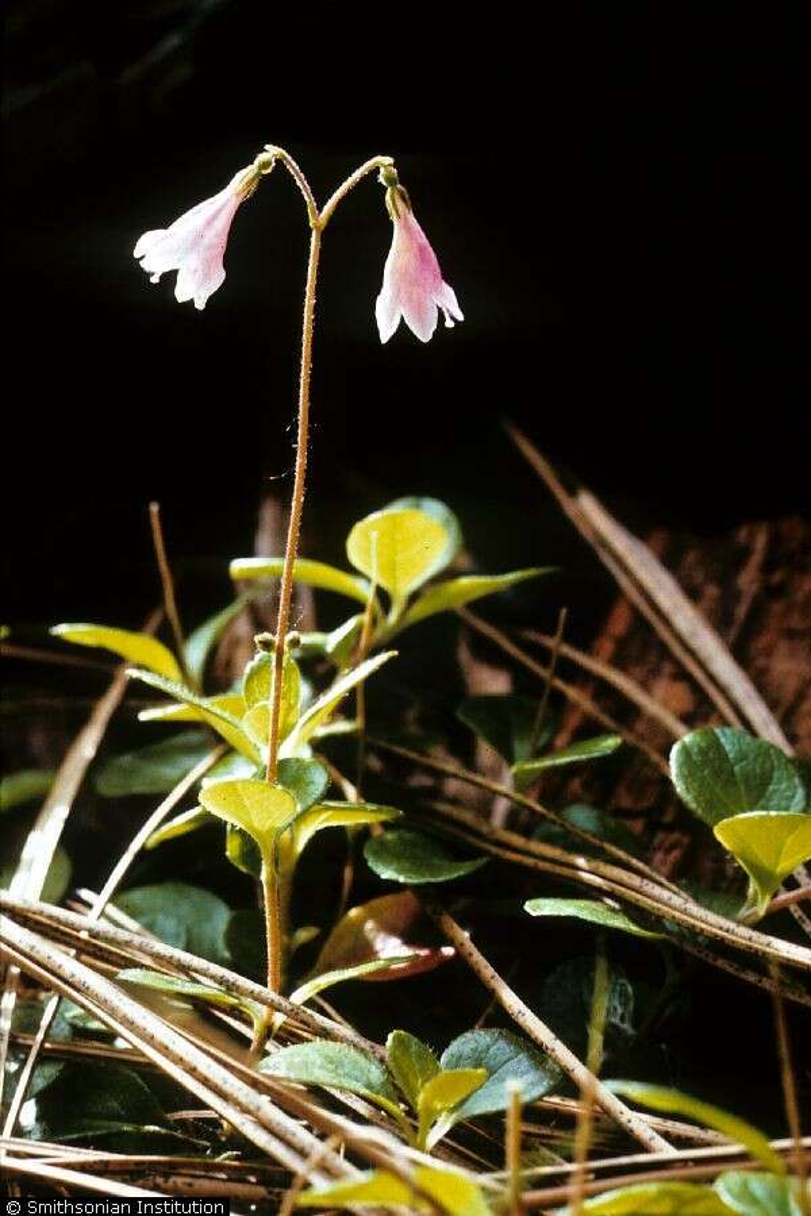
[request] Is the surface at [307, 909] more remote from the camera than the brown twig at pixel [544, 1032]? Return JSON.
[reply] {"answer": true}
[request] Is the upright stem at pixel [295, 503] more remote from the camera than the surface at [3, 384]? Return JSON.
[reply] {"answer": false}
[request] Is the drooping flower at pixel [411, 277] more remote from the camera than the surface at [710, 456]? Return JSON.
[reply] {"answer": false}
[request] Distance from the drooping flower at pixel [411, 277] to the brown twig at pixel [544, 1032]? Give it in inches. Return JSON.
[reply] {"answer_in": 2.4}
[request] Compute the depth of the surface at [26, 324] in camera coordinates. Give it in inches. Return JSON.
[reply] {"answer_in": 7.0}
